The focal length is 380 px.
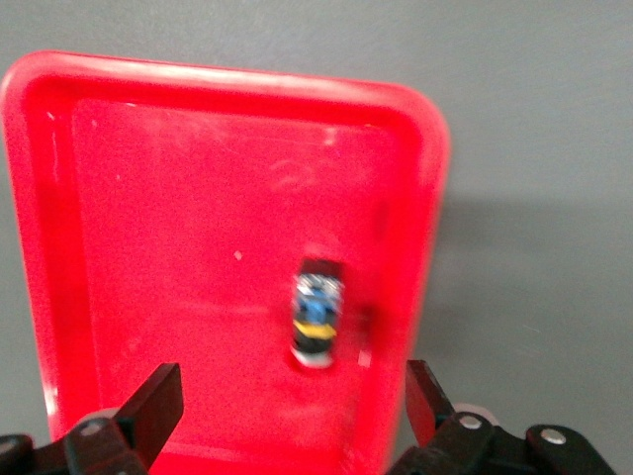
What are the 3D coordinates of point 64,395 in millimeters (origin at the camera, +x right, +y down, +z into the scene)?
(-200, 120, 298)

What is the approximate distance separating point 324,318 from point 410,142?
0.391 ft

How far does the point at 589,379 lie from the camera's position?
0.938ft

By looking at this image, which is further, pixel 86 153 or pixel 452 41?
pixel 86 153

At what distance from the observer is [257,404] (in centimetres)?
31.2

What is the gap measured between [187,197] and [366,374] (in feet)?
0.606

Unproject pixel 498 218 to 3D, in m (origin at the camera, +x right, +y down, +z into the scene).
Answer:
(0.120, -0.016, 0.254)

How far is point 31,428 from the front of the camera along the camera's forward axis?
33.7cm

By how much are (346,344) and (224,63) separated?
0.211 meters

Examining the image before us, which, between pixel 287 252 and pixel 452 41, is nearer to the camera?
pixel 452 41

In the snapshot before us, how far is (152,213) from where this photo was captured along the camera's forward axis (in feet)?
0.880

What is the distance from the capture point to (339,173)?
0.251 m

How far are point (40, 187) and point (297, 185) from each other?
0.547 ft

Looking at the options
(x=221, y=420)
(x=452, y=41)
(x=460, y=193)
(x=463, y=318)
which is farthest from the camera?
(x=221, y=420)

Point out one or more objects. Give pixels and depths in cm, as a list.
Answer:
- red tray (198,247): 27.4 cm

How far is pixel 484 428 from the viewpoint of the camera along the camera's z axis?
0.332ft

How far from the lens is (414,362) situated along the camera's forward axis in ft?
0.473

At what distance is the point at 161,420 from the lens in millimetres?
132
